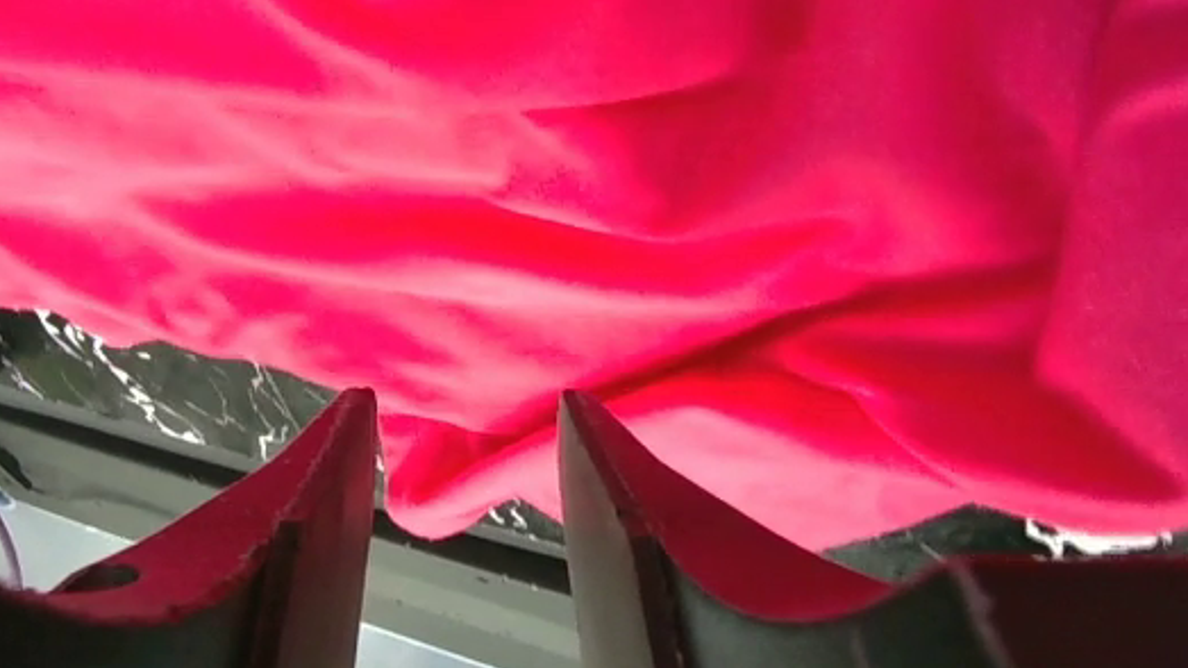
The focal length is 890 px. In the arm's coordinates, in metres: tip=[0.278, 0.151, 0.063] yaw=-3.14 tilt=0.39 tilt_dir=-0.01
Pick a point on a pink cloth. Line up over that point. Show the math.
Pink cloth: pixel (730, 82)
Where the gripper would land: (543, 243)
Error right in the picture ≈ 0.027 m
Error up in the picture ≈ 0.040 m
Picture right, in the arm's axes = (cos(yaw), sin(yaw)) = (cos(-3.14), sin(-3.14)) = (-1.000, -0.002)
Picture up, in the arm's axes = (-sin(yaw), cos(yaw)) = (0.002, -1.000)
Move = error right × picture right + error up × picture up = 0.027 × (-1.000, -0.002) + 0.040 × (0.002, -1.000) = (-0.027, -0.040) m
New position = tip + move = (0.278, 0.151) + (-0.027, -0.040) = (0.251, 0.111) m
Distance to move = √((-0.027)² + (-0.040)²) = 0.048 m
Lined up before the move (within 0.02 m)? 0.048 ≥ 0.02, so no
